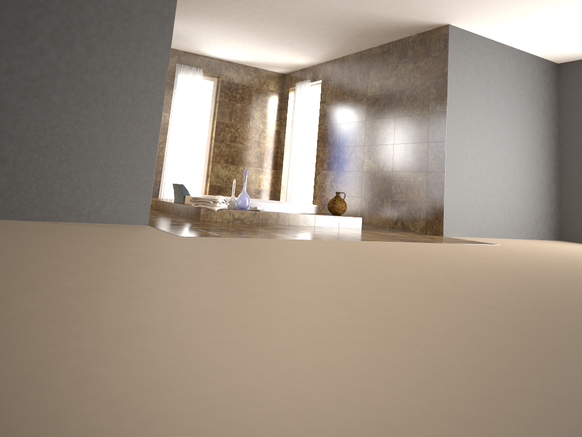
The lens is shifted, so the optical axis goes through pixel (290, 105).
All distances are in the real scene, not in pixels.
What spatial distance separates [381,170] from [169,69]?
12.4 feet

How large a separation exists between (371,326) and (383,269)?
1.16m

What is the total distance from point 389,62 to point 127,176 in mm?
4121

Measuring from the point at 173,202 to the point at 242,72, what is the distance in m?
3.73

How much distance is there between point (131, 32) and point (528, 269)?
327 cm

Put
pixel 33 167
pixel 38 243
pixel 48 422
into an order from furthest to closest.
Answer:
pixel 33 167 > pixel 38 243 > pixel 48 422

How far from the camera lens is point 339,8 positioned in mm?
5761

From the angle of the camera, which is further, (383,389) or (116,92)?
(116,92)

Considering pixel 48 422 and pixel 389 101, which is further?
pixel 389 101

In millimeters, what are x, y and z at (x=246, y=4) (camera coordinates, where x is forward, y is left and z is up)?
(5878, 527, 1202)

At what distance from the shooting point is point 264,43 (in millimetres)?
7369

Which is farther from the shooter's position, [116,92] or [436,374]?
[116,92]

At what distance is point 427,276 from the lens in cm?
235

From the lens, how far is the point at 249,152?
860cm

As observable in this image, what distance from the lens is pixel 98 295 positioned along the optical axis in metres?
1.43

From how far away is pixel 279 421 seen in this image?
0.74 metres

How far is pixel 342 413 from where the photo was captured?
0.79m

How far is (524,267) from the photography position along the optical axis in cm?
312

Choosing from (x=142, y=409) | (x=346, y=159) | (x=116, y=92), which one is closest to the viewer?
(x=142, y=409)

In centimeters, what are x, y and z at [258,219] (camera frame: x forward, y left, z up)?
(500, 33, -116)

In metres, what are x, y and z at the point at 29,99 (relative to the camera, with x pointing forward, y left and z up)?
(3.46, 1.85, 0.04)

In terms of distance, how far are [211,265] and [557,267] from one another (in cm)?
241

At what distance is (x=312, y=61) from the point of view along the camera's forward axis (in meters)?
8.12
